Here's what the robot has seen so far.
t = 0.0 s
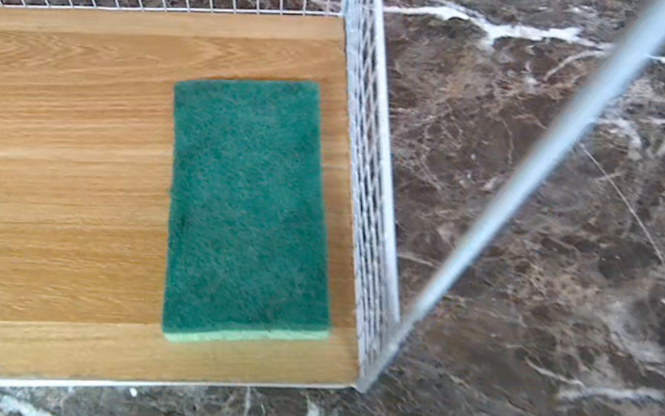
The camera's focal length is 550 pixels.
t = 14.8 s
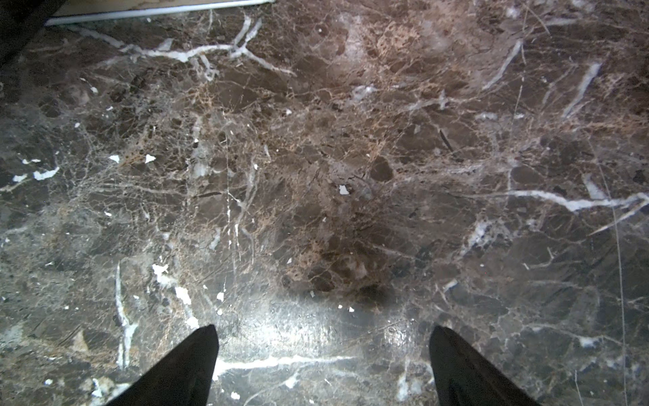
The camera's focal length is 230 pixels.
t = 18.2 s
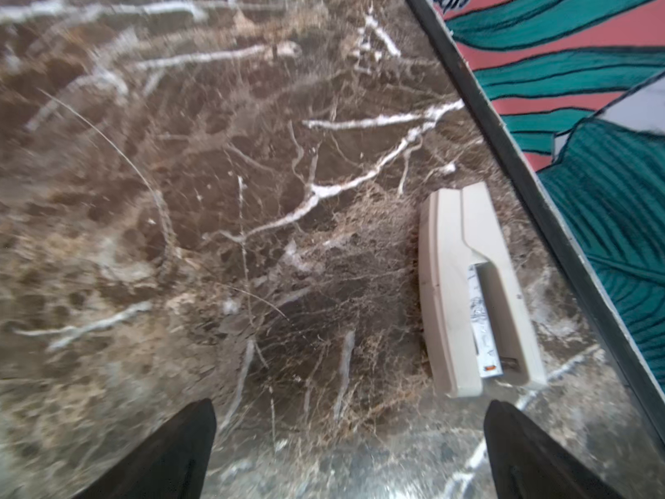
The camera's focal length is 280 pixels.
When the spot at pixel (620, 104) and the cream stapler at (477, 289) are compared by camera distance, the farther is the spot at pixel (620, 104).
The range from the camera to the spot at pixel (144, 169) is 17.2 cm.
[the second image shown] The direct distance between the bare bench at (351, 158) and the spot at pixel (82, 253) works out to 21.4 cm.
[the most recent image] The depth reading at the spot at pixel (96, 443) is 13.5 cm.
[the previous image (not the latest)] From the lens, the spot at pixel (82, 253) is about 17.3 cm away.
